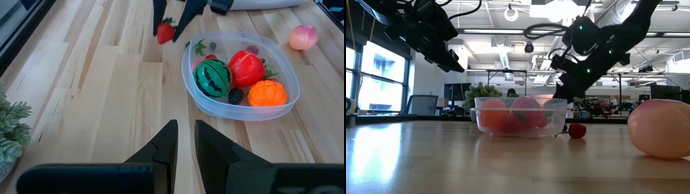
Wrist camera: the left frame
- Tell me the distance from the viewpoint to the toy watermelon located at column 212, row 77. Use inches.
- 9.4 in
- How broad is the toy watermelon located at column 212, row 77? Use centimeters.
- 5.1 cm
